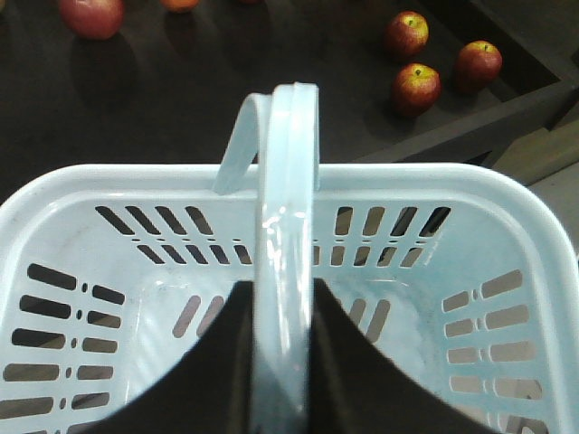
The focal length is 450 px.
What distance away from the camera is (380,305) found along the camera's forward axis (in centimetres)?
33.2

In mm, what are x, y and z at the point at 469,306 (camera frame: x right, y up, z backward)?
(115, -65, -272)

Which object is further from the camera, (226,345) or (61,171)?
(61,171)

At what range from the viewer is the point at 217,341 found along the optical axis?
0.08 metres

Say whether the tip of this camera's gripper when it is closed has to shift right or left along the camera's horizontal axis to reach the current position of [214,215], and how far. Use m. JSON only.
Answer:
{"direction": "left", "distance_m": 0.037}

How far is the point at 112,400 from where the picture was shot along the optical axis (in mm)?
303

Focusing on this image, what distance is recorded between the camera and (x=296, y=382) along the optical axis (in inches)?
3.55

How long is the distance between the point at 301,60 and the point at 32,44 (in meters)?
0.42

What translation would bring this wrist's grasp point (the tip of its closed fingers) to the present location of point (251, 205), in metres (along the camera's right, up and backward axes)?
(-0.015, 0.026, -0.123)

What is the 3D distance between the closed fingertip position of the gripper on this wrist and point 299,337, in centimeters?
2.8

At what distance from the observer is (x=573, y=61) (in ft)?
2.81

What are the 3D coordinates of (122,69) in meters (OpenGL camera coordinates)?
(-0.241, 0.200, -0.689)

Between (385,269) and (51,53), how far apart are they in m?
0.62

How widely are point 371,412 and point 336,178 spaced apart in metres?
0.17

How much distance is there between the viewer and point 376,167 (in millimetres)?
221

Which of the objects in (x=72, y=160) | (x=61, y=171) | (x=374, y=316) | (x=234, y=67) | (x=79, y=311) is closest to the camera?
(x=61, y=171)

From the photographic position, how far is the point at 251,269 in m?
0.34

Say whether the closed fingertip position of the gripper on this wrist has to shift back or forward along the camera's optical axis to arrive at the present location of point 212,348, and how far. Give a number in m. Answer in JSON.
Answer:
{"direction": "back", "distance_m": 0.039}

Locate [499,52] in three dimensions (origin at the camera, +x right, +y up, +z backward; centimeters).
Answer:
(38.5, 25.6, -78.6)

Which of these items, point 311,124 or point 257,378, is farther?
point 311,124

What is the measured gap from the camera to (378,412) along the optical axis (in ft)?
0.21

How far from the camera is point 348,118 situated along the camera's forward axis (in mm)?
693

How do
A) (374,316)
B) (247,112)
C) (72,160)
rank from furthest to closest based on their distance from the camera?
(72,160) → (374,316) → (247,112)

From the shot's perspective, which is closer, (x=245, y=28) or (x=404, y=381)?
(x=404, y=381)

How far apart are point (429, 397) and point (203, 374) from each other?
35 millimetres

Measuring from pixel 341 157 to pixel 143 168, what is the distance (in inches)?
17.60

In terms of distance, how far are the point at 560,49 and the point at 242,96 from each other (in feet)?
2.13
